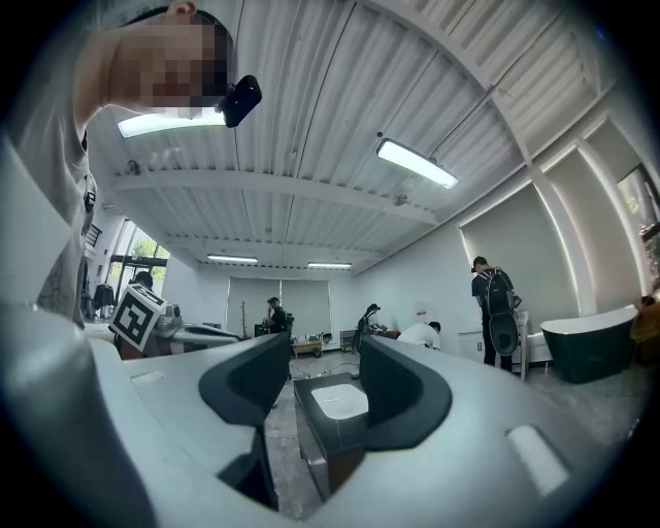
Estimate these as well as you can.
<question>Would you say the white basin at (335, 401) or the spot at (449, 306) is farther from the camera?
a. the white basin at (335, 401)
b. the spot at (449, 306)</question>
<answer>b. the spot at (449, 306)</answer>
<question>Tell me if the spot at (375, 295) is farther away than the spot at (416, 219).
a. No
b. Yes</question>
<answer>b. Yes</answer>
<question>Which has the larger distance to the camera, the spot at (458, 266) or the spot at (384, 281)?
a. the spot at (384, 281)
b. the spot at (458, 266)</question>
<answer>a. the spot at (384, 281)</answer>
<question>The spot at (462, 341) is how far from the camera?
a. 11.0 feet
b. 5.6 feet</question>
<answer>b. 5.6 feet</answer>
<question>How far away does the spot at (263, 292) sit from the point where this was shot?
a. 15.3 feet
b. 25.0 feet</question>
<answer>a. 15.3 feet</answer>
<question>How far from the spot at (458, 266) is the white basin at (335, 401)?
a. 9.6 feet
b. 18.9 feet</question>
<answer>a. 9.6 feet</answer>
